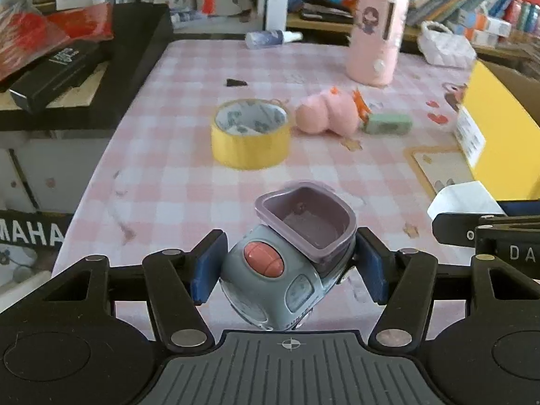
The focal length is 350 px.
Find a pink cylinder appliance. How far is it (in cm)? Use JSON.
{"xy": [377, 34], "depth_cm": 52.7}
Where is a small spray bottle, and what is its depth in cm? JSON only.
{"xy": [273, 39], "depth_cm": 66.5}
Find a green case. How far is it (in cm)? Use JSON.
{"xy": [388, 124], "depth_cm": 45.0}
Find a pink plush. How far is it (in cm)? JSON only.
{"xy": [329, 119], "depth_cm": 42.5}
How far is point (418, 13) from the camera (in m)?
0.79
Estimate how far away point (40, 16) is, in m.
0.56
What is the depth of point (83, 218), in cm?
28.8
